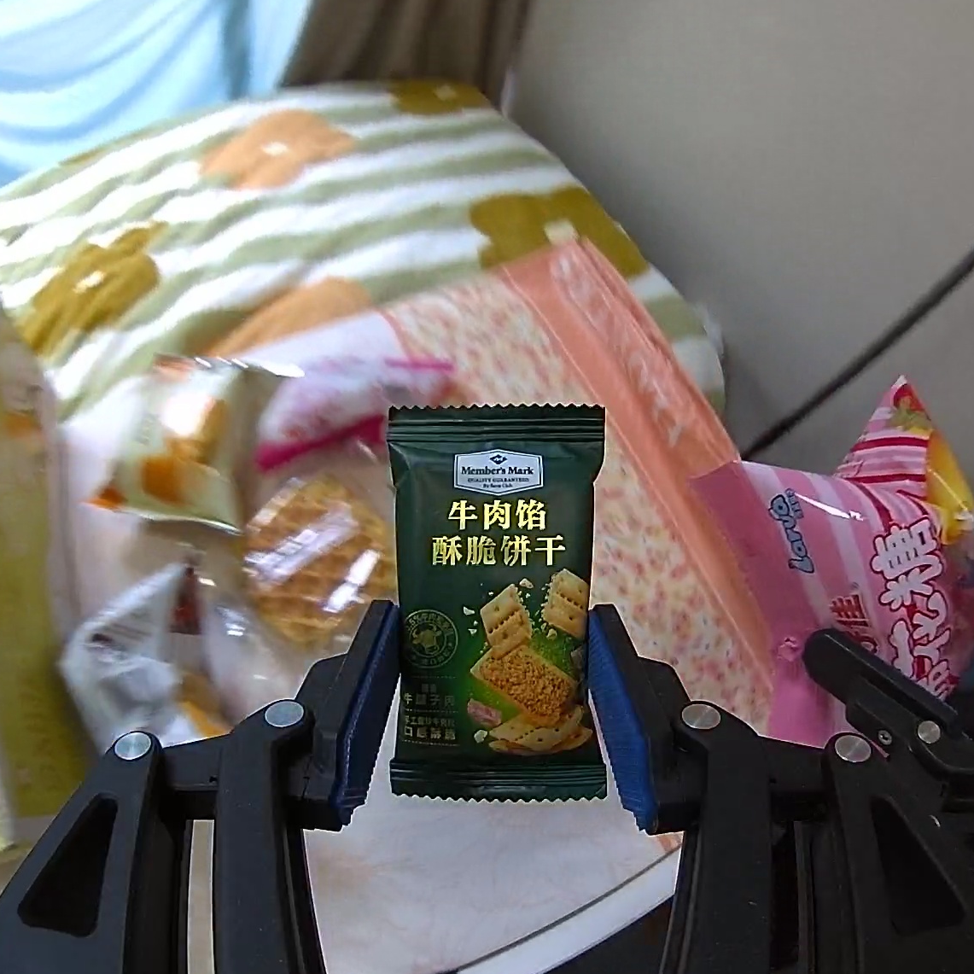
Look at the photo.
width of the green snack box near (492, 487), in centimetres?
4.0 cm
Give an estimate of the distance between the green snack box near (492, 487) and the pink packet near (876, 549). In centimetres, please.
11.1 cm
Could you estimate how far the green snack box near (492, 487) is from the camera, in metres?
0.110 m
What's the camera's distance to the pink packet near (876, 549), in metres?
0.119 m
